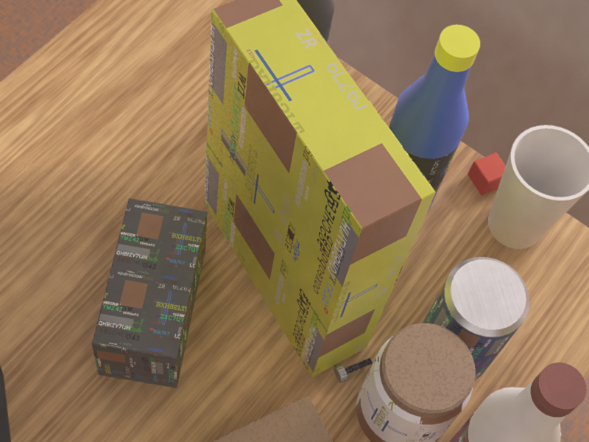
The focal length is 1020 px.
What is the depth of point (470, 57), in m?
0.737
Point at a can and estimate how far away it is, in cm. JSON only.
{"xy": [481, 307], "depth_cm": 76.5}
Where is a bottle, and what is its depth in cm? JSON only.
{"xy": [437, 105], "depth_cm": 78.6}
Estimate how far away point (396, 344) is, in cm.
75.3
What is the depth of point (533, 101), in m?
1.374
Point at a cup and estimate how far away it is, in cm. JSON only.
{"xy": [548, 173], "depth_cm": 90.5}
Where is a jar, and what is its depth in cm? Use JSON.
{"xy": [416, 385], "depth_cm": 74.0}
